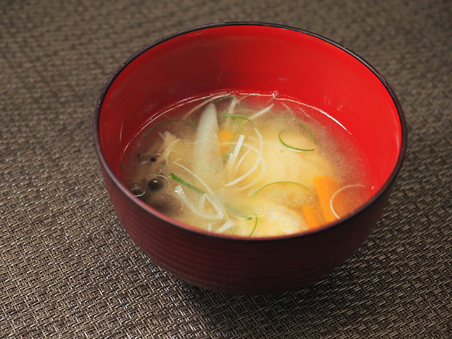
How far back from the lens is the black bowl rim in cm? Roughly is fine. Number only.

29

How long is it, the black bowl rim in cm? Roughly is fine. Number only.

11

